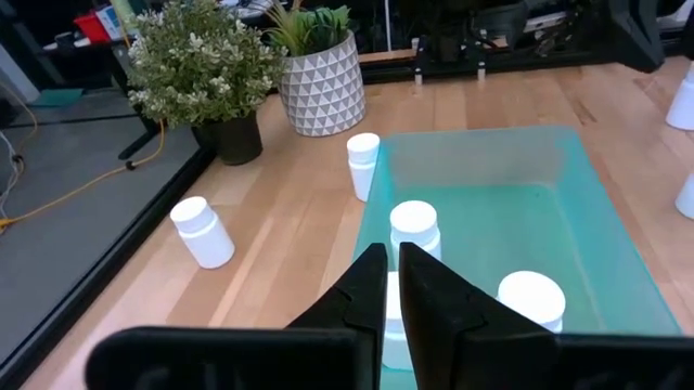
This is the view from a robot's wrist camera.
1. i need the depth for pixel (12, 236)
Report lengths in mm. Tell me briefly.
Around 2227 mm.
2. From this vantage point, how far off is pixel (449, 61) in mm? Tell me briefly.
Maybe 626 mm.
3. Find the distance between pixel (84, 67) and the camera. Report lengths in mm. Answer in a sentence.
The depth is 3808 mm.
4. Could you estimate how far pixel (572, 165) is from the camera in mm? Tell me briefly.
Depth: 342 mm.
5. Less than 300 mm between the lens and pixel (463, 115)? Reply YES or NO.
NO.
